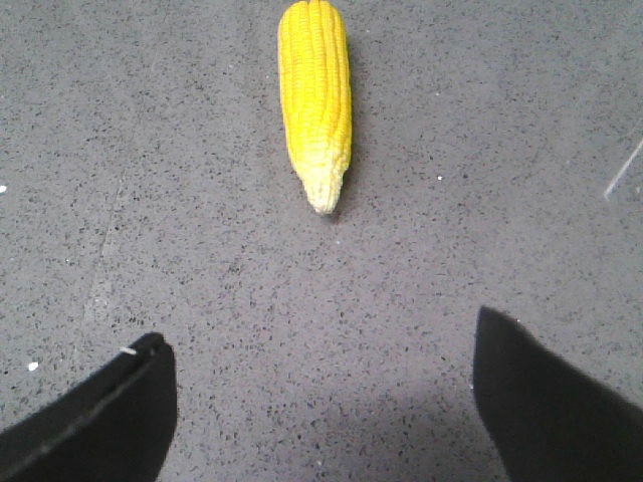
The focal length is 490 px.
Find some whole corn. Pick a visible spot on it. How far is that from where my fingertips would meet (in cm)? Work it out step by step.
Where the fingertips would meet: pixel (331, 365), depth ~ 11.7 cm
Whole corn: pixel (317, 96), depth ~ 32.0 cm
Forward = object depth - fingertip depth = 32.0 - 11.7 = 20.3 cm
Right of the fingertips ~ -0.3 cm
Down from the fingertips ~ -11.8 cm
Total distance = sqrt(forward**2 + right**2 + down**2) = sqrt(20.3**2 + (-0.3)**2 + (-11.8)**2) = 23.5 cm
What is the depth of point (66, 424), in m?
0.08
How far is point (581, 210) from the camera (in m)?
0.33
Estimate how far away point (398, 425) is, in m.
0.26
